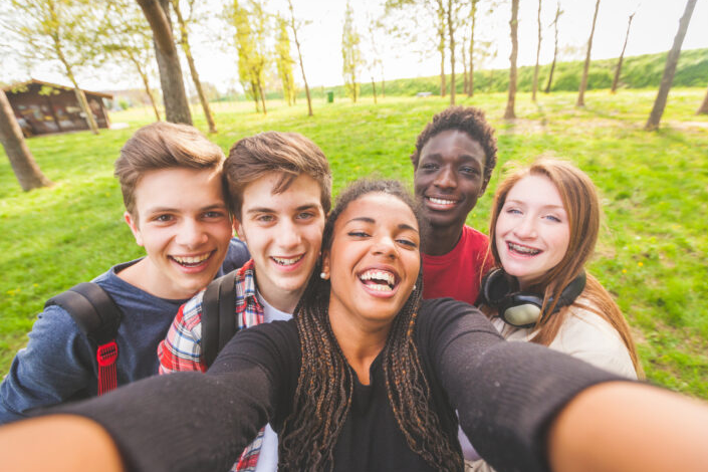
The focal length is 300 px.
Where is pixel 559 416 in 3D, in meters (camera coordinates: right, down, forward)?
(0.49, 0.43, 0.71)

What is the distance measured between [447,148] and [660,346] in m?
3.09

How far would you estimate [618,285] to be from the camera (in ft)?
12.9

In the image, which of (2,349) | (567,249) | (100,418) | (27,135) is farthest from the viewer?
(27,135)

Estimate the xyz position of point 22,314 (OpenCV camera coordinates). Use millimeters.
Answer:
(-4465, 1065, 3821)

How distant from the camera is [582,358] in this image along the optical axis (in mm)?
1543

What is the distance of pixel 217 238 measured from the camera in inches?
71.7

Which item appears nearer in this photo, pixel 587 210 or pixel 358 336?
pixel 358 336

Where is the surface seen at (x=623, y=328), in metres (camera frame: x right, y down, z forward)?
(1.60, 0.56, 1.80)

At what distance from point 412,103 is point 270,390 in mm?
21252

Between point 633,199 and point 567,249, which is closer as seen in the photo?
point 567,249

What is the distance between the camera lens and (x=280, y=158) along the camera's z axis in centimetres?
169

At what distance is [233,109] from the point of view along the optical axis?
114 ft

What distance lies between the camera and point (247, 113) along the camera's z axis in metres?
25.1

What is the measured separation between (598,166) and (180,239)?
9228 mm

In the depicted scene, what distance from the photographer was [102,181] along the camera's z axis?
922 centimetres

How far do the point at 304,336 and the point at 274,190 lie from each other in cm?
82

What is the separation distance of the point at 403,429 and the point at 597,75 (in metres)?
41.2

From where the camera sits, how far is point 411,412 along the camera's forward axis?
134 centimetres

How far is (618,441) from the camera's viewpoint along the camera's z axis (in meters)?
0.62

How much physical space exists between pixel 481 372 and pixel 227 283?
145 cm

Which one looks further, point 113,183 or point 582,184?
point 113,183

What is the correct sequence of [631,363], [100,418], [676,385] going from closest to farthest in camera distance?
[100,418], [631,363], [676,385]
